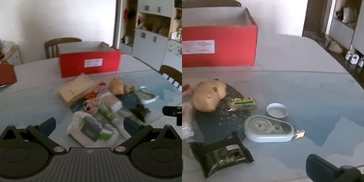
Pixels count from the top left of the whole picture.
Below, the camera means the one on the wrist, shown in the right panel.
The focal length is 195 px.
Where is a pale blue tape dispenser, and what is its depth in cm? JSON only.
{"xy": [269, 128], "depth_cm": 31.1}
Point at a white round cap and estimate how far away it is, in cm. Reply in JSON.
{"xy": [277, 111], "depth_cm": 34.9}
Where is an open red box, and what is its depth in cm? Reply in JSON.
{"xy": [200, 47], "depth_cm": 43.6}
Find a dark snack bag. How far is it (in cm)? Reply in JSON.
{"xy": [222, 156], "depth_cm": 25.1}
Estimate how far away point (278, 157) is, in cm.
28.6
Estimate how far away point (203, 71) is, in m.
0.46
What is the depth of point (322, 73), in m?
0.49
